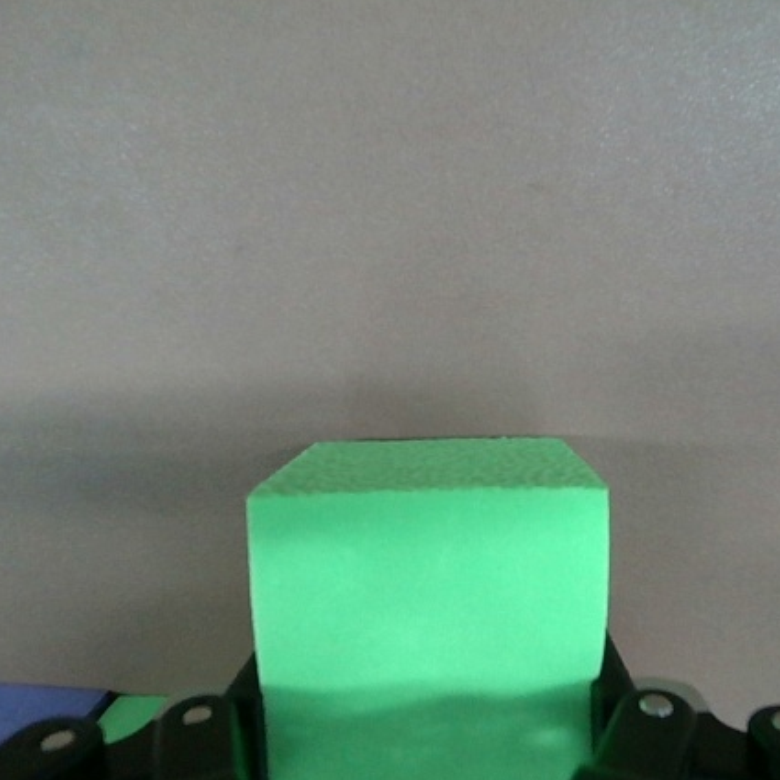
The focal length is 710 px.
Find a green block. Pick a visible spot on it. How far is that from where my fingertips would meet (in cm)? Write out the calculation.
Where the fingertips would meet: at (440, 637), depth ≈ 16.4 cm
Green block: at (432, 573), depth ≈ 11.8 cm
Forward = object depth - fingertip depth = 11.8 - 16.4 = -4.6 cm
Right of the fingertips ≈ 0.2 cm
Down from the fingertips ≈ -2.7 cm
Straight-line distance = √(forward² + right² + down²) = √((-4.6)² + 0.2² + (-2.7)²) = 5.3 cm
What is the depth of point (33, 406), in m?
0.187
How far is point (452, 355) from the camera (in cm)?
18.3
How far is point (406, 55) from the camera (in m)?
0.172
